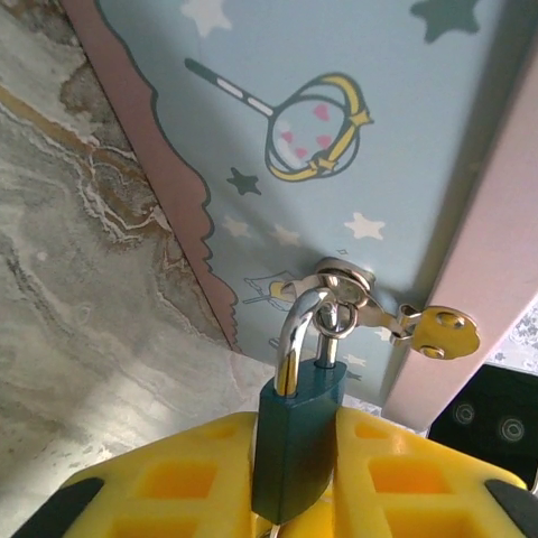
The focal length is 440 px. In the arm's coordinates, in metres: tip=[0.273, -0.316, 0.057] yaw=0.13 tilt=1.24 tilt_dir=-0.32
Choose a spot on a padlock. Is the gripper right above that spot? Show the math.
Padlock: pixel (299, 430)
Spot straight below the gripper: (124, 370)
Error right in the image ≈ -0.004 m
Error up in the image ≈ 0.015 m, after correcting for the viewing angle (in raw pixels, the point is below the landing spot)
Image right, in the arm's axes = (cos(yaw), sin(yaw)) = (cos(0.13), sin(0.13)) = (0.992, 0.130)
Image up, in the arm's axes = (-sin(yaw), cos(yaw)) = (-0.130, 0.992)
Move = error right × image right + error up × image up = -0.004 × (0.992, 0.130) + 0.015 × (-0.130, 0.992) = (-0.006, 0.014) m
Target = tip + move = (0.273, -0.316) + (-0.006, 0.014) = (0.267, -0.302) m
Distance to move = √((-0.006)² + 0.014²) = 0.015 m
Lined up (within 0.02 m)? 0.015 < 0.02, so yes
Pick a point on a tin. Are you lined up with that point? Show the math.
Tin: pixel (370, 135)
Spot straight below the gripper: (124, 370)
Error right in the image ≈ 0.020 m
Error up in the image ≈ 0.061 m
Image right, in the arm's axes = (cos(yaw), sin(yaw)) = (cos(0.13), sin(0.13)) = (0.992, 0.130)
Image up, in the arm's axes = (-sin(yaw), cos(yaw)) = (-0.130, 0.992)
Move = error right × image right + error up × image up = 0.020 × (0.992, 0.130) + 0.061 × (-0.130, 0.992) = (0.012, 0.063) m
Target = tip + move = (0.273, -0.316) + (0.012, 0.063) = (0.285, -0.253) m
Distance to move = √(0.012² + 0.063²) = 0.064 m
Lined up (within 0.02 m)? 0.064 ≥ 0.02, so no
